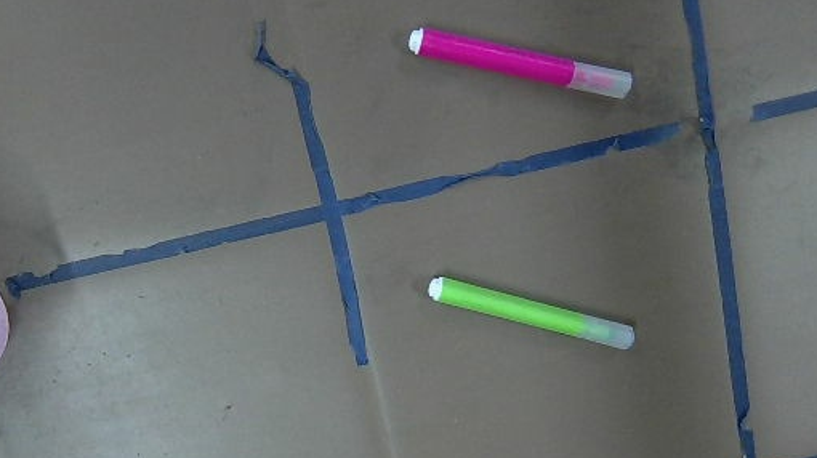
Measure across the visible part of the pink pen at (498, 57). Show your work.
Physical size ~ 13.5 cm
Opposite edges: (409, 38), (630, 87)
Size in the image = sqrt((630 - 409)**2 + (87 - 38)**2) = 226 px
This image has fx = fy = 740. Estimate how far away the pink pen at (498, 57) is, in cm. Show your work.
Depth = focal length * physical size / size in the image = 740 * 13.5 / 226 = 44.2 cm
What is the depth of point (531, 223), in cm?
46.4
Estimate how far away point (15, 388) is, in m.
0.475
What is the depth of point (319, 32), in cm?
44.0
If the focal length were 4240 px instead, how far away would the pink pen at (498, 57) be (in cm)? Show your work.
Depth = focal length * physical size / size in the image = 4240 * 13.5 / 226 = 253.3 cm
